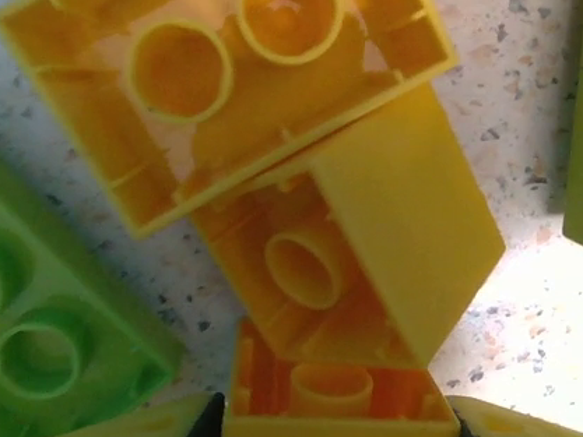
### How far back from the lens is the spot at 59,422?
96 mm

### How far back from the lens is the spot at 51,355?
92 mm

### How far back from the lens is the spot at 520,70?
91 mm

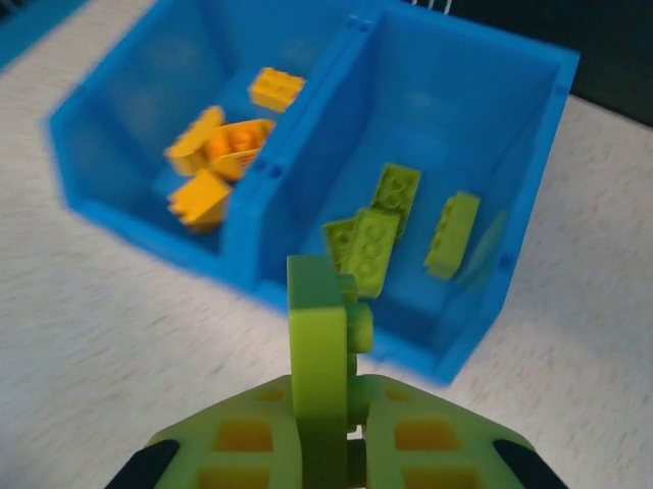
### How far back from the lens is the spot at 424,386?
298 mm

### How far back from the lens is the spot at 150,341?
313 mm

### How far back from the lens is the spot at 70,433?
288 mm

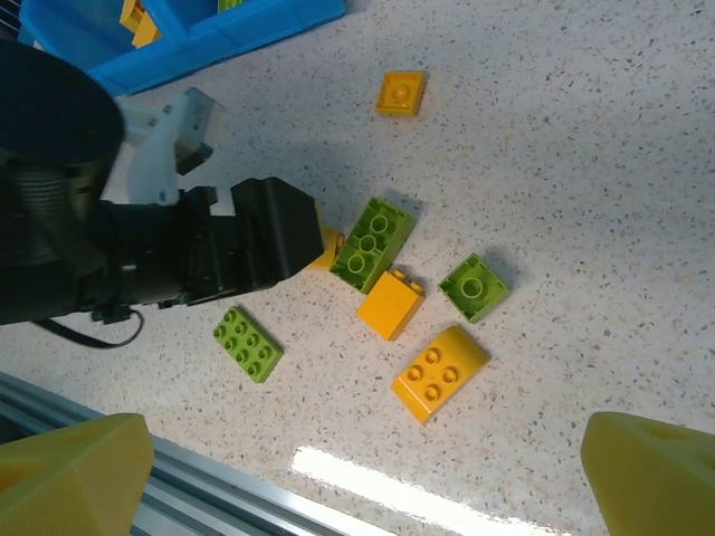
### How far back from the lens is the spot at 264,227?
247 mm

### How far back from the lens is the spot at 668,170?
256 mm

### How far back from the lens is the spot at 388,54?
357 mm

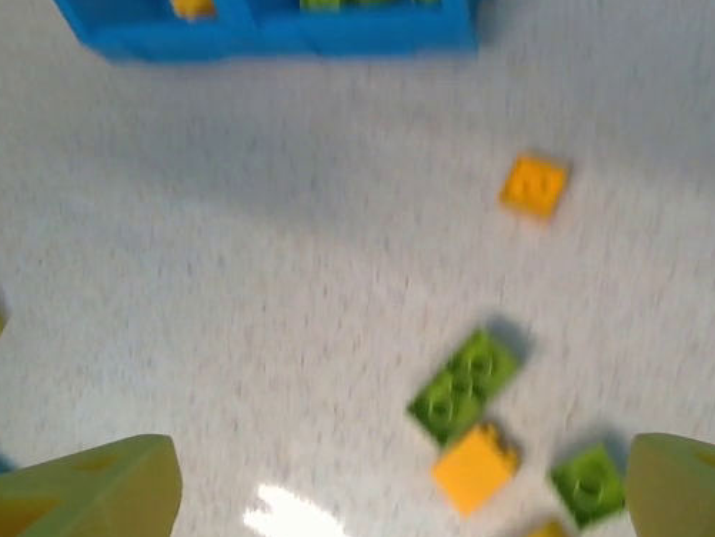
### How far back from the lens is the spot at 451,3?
299 mm

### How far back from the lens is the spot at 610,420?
290 mm

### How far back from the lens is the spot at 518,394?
311 mm

